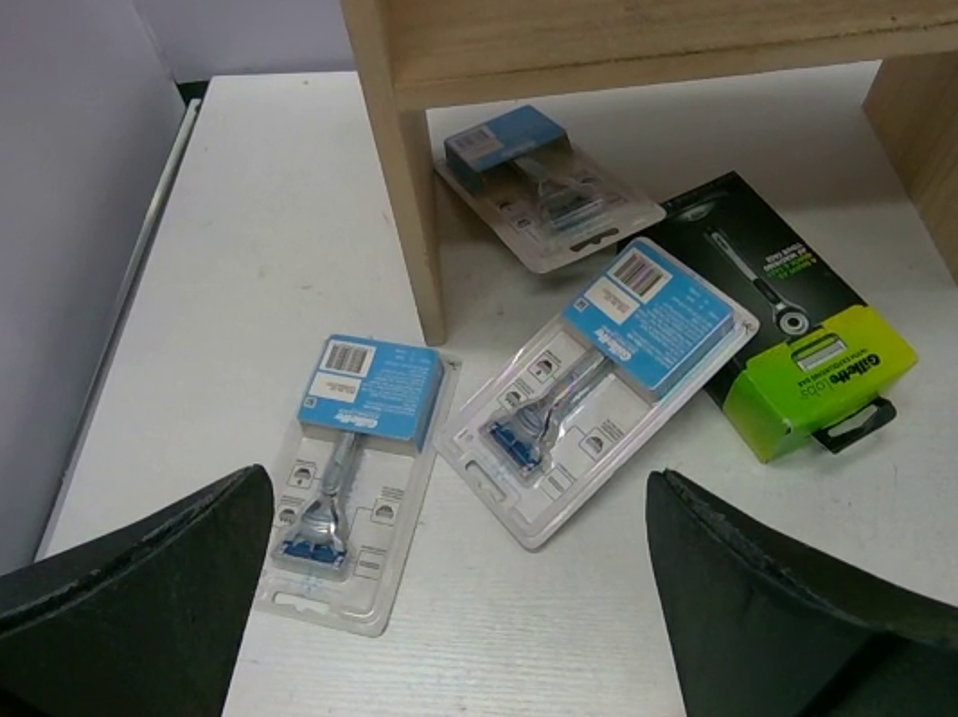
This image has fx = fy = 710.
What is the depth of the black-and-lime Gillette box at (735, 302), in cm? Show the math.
True size ≈ 18.8 cm
Endpoints: (658, 225), (867, 434)
Size in pixels = √((867 - 658)² + (434 - 225)²) = 296 px
Distance = focal length · true size / size in pixels = 710 · 18.8 / 296 = 45.1 cm
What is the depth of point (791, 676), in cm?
8.1
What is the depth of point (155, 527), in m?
0.105
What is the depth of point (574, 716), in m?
0.384
